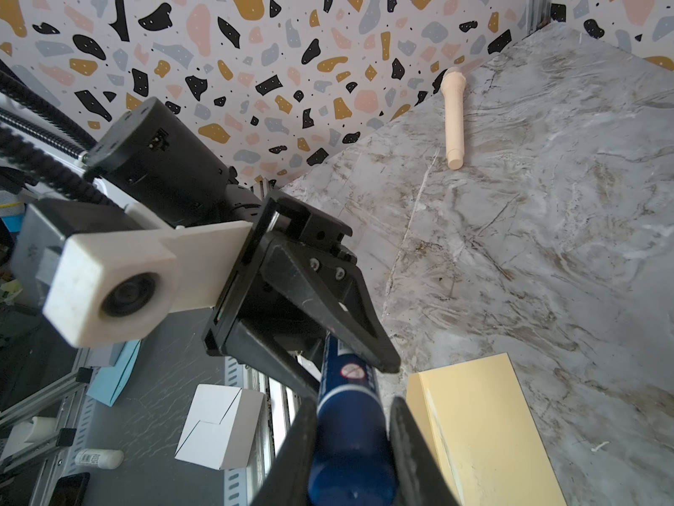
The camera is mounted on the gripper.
Question: Measure how far the pale wooden handle at <454, 118> and the dark blue glue-stick tube at <350, 420> are from each other. Answer in centimetres. Leave out the unit.
Answer: 56

Question: Please report the distance between the lens and the dark blue glue-stick tube at <350, 420>. Answer in centimetres. Leave out the unit.
Answer: 8

Question: how much further is the pale wooden handle at <454, 118> than the point at <258, 278> from the cam
Answer in centimetres. Leave out the unit.
Answer: 36

Question: What's the distance to the point at <49, 22> from the camera position in centimetres? Leave out the unit.
Answer: 48

